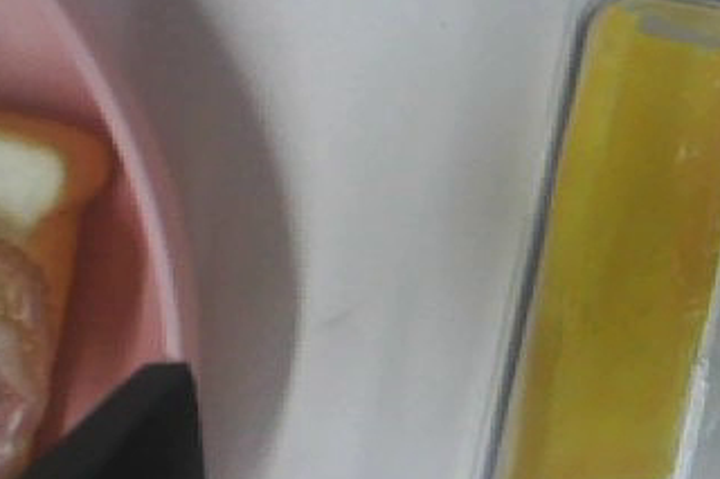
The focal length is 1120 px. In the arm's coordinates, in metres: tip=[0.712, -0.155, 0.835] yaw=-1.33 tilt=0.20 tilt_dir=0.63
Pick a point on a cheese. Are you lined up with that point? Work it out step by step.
Cheese: at (628, 268)
Where the gripper would land: (483, 212)
Offset right in the image ~ 0.026 m
Offset up in the image ~ -0.007 m
Image right, in the arm's axes = (cos(yaw), sin(yaw)) = (cos(-1.33), sin(-1.33)) = (0.238, -0.971)
Image up, in the arm's axes = (-sin(yaw), cos(yaw)) = (0.971, 0.238)
Move = offset right * image right + offset up * image up = 0.026 * (0.238, -0.971) + (-0.007) * (0.971, 0.238) = (-0.001, -0.027) m
New position = tip + move = (0.712, -0.155) + (-0.001, -0.027) = (0.711, -0.182) m
Length of the move = sqrt((-0.001)**2 + (-0.027)**2) = 0.027 m
Lined up (within 0.02 m)? 0.027 >= 0.02, so no
